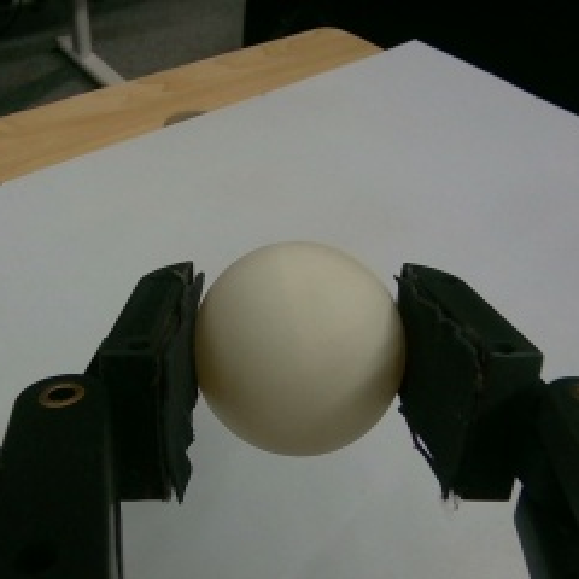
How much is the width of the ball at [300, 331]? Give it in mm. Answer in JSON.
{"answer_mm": 36}
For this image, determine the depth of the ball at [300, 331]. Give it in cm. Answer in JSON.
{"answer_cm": 8.4}
